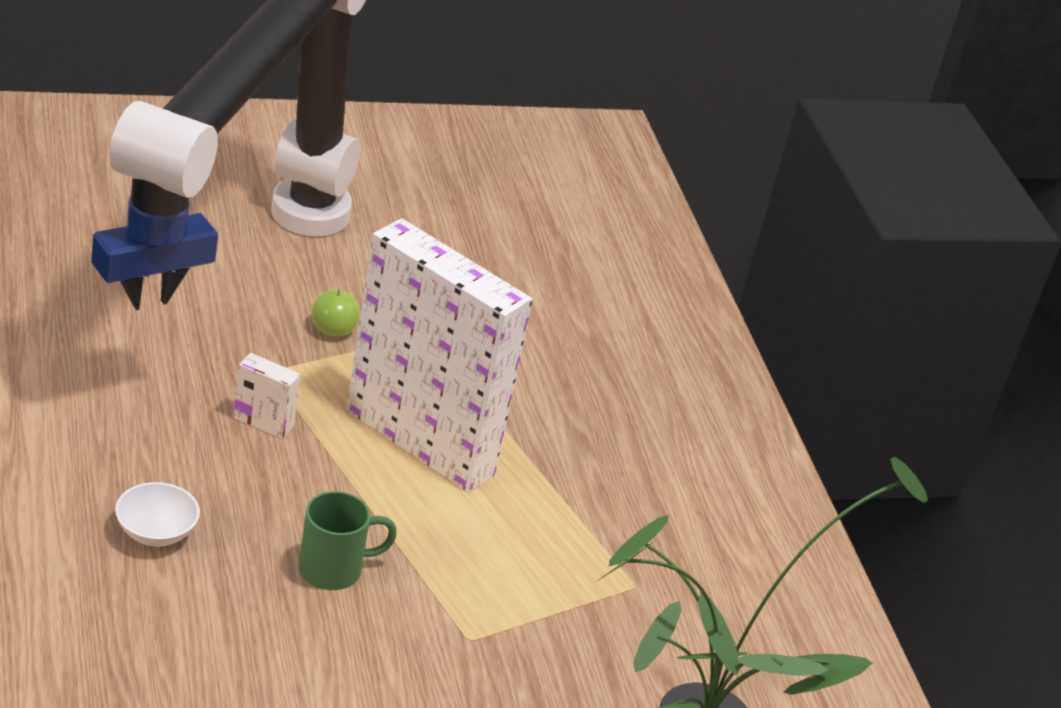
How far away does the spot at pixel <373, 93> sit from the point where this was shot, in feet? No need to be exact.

16

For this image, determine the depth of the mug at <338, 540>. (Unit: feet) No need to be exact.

8

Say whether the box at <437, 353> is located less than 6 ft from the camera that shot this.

no

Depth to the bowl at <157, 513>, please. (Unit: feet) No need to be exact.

8

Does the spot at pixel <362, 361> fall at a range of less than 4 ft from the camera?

no

